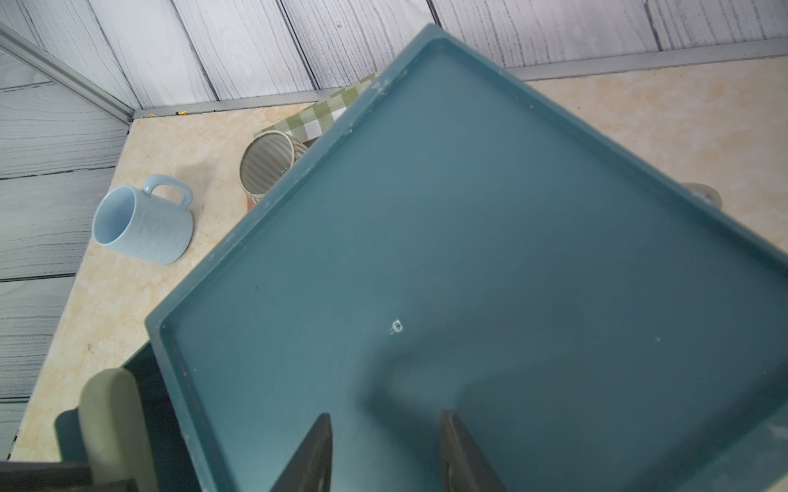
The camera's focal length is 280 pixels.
> How far is the chest near (468, 255) in front of your fingers, counting only the gripper's forward direction?
1.5 inches
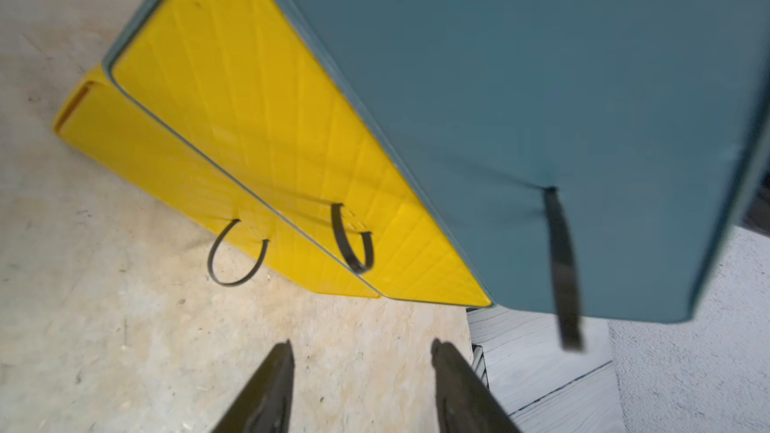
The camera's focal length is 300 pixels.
> How far is the yellow drawers near (270, 119) in front of your fingers, counting only the gripper's forward direction?
1.1 inches
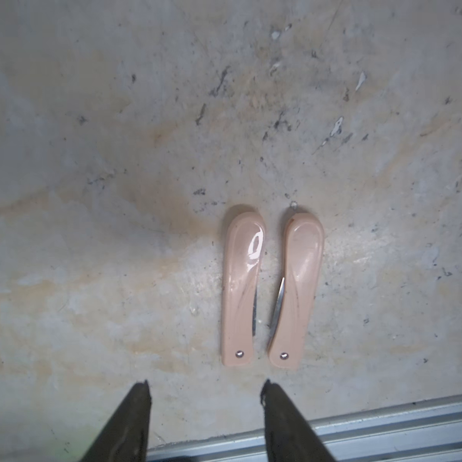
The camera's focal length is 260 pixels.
> How far is the aluminium rail near (420, 415) in front of your fingers, counting only the gripper's forward direction?
2.2 inches
